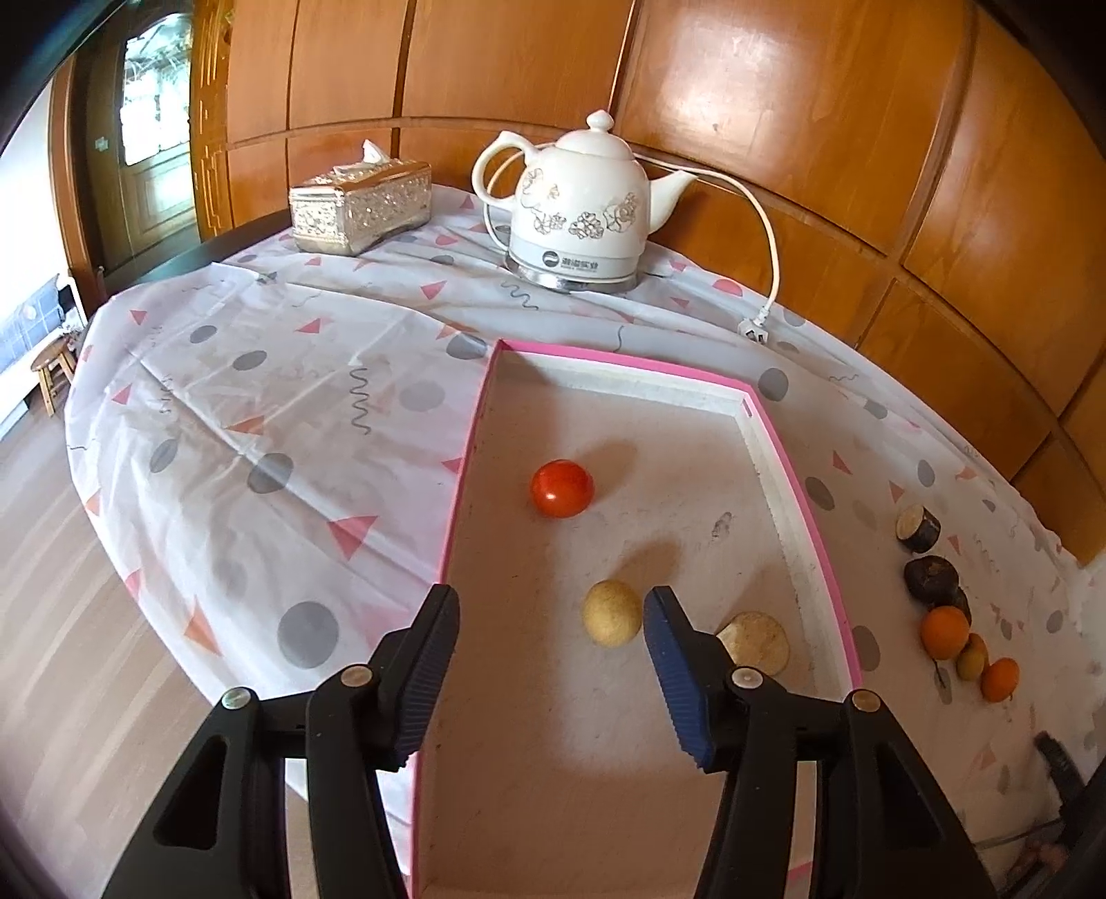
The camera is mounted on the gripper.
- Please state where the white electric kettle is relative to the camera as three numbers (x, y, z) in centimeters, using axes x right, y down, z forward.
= [3.4, -25.6, 33.9]
